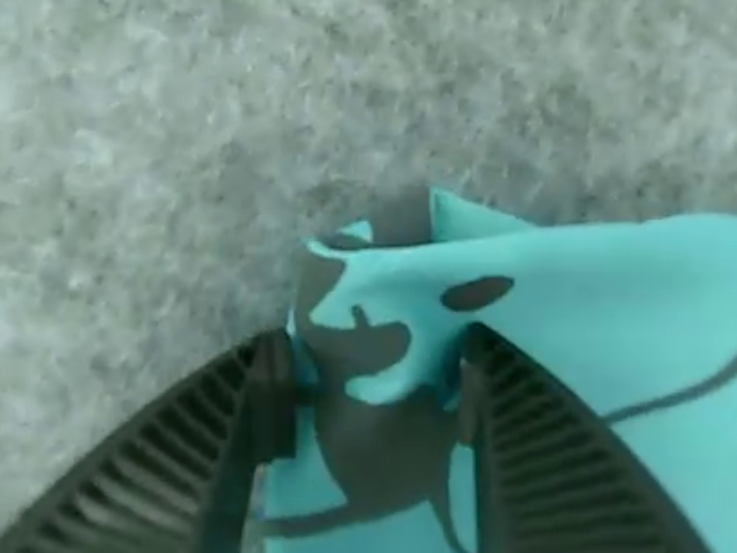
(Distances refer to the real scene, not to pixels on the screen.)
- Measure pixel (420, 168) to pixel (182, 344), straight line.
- approximately 4.6 centimetres
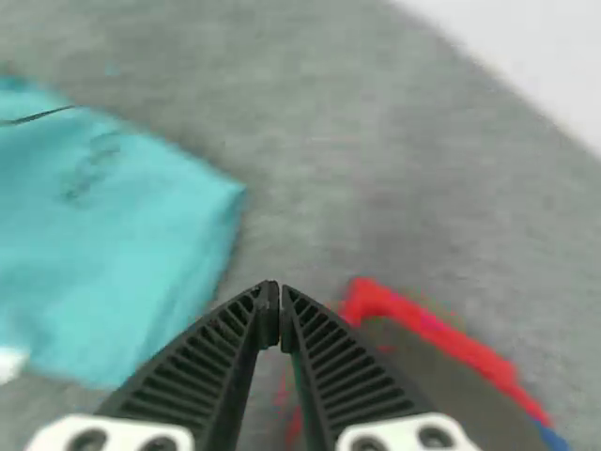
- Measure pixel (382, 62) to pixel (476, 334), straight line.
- approximately 22.5 centimetres
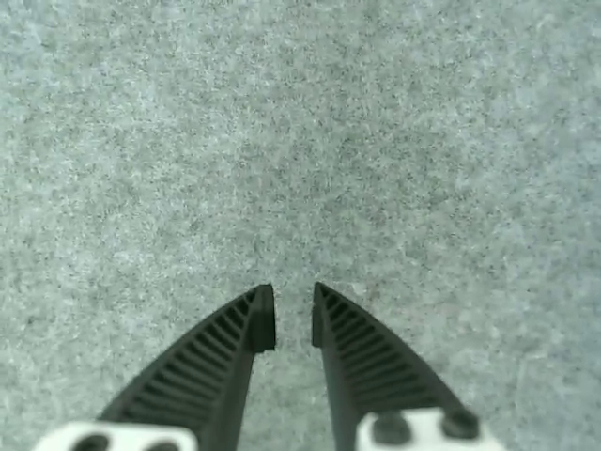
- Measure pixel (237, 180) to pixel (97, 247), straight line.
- approximately 6.8 centimetres
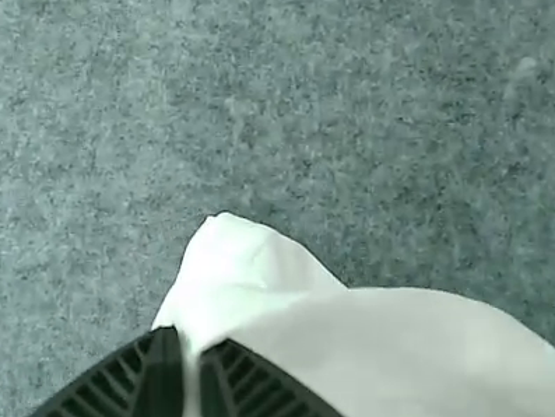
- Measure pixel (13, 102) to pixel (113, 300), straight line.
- approximately 8.0 centimetres
